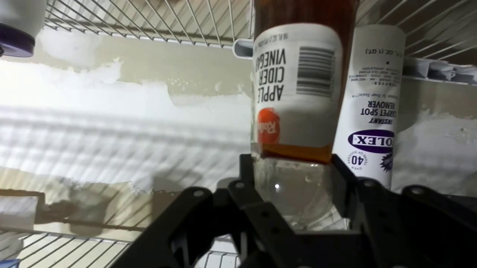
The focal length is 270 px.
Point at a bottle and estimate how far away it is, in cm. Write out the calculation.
Pixel: (303, 27)
Edge pixels: (252, 111), (338, 114)
Span in pixels = sqrt((338 - 252)^2 + (114 - 111)^2) = 86 px
Real span ≈ 4.6 cm
Depth = focal length * real span / span in pixels = 270 * 4.6 / 86 = 14.4 cm
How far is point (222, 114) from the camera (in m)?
0.514
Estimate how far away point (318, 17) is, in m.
0.138
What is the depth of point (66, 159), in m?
0.523
